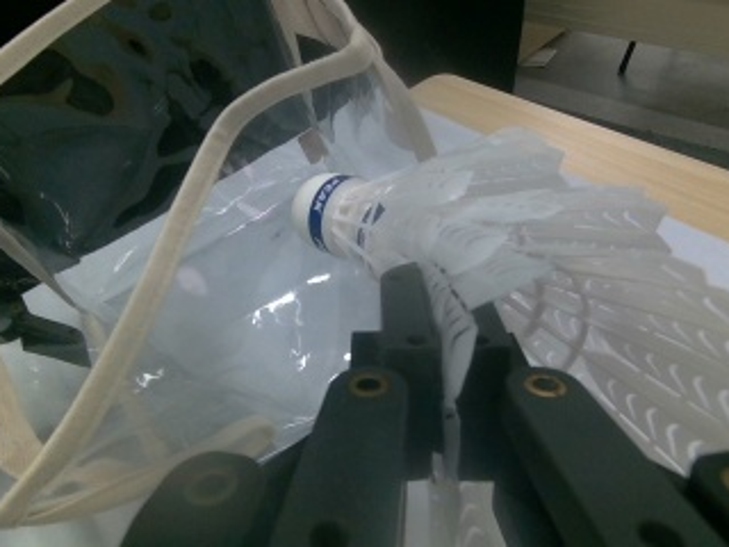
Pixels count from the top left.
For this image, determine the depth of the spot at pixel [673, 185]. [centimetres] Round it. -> Roughly 40 centimetres
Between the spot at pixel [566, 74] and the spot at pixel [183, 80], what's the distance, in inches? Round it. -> Roughly 71 inches
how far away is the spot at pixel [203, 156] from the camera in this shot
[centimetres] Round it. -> Roughly 19 centimetres
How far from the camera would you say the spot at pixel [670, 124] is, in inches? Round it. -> Roughly 59 inches
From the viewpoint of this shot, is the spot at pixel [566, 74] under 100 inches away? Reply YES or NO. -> YES
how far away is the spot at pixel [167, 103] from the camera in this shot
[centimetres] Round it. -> Roughly 35 centimetres
